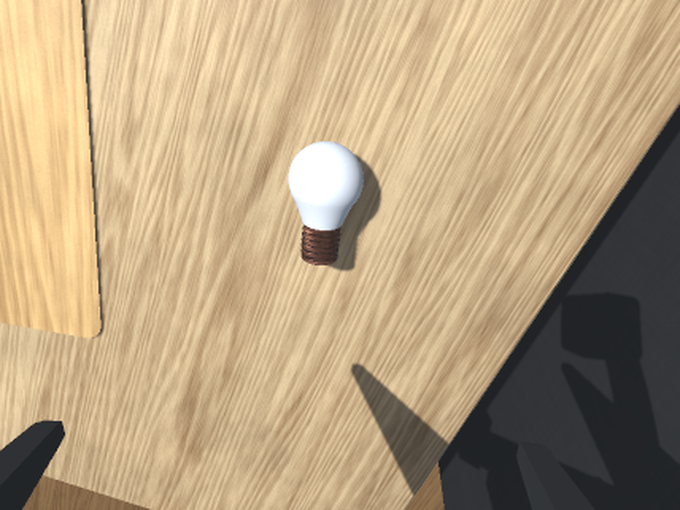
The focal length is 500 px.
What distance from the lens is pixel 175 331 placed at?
265 millimetres

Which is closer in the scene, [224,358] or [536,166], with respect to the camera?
[536,166]

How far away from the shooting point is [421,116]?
0.208 metres

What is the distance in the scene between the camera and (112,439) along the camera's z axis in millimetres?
304

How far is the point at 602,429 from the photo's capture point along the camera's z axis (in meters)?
0.289

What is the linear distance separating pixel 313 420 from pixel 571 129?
0.654 ft

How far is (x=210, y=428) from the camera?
29.4 cm

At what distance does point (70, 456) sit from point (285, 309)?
0.182 m

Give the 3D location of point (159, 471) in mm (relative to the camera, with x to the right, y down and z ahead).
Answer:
(-113, 135, 314)

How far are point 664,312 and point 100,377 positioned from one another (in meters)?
0.315

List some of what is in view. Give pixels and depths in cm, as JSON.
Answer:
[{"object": "bulb", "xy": [324, 196], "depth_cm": 19.3}]

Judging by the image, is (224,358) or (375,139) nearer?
(375,139)

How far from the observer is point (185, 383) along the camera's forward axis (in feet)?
0.921

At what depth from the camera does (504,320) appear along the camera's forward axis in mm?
248

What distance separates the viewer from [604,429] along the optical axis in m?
0.287

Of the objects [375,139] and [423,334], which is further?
[423,334]

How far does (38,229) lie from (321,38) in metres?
0.163

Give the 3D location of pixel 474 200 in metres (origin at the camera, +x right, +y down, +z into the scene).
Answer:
(0.060, -0.024, 0.222)
